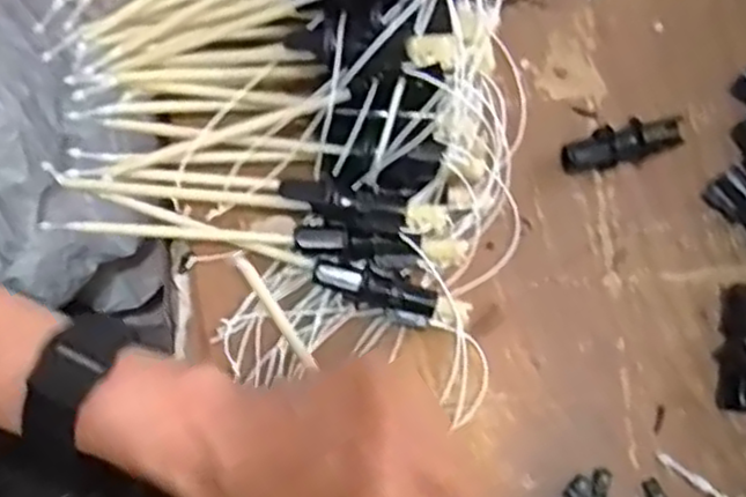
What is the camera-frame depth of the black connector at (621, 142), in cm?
44.6
